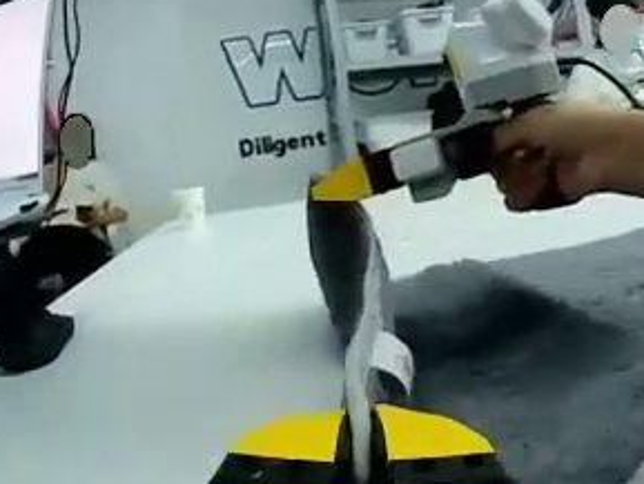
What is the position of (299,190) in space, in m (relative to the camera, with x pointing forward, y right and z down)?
(2.926, -0.140, -0.317)

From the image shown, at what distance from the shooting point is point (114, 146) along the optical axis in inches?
100.04

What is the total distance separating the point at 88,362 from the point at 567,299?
1.228 ft

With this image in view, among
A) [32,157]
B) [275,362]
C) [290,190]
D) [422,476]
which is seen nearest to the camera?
[422,476]

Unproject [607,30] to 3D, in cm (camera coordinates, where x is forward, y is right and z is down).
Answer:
(142.8, 108.3, -79.0)

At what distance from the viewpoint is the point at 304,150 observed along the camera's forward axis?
288.0cm

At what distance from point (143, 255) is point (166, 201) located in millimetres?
2027

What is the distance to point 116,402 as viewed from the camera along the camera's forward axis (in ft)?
0.901

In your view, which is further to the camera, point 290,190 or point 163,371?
point 290,190

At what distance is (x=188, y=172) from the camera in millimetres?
2766

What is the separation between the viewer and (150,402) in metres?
0.275

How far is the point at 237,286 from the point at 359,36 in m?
2.165

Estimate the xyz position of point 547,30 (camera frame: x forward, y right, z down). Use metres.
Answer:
(0.253, 0.142, -0.132)

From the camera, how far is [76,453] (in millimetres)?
217

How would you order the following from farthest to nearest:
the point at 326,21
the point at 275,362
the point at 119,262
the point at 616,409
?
the point at 326,21, the point at 119,262, the point at 275,362, the point at 616,409

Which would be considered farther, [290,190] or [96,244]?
[290,190]

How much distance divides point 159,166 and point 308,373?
2.596 m

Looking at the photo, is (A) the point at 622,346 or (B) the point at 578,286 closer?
(A) the point at 622,346

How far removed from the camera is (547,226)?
0.549 m

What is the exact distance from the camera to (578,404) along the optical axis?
0.191 metres

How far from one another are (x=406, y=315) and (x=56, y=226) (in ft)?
7.047

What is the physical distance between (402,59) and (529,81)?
2154mm

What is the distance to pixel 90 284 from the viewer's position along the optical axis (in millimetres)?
609
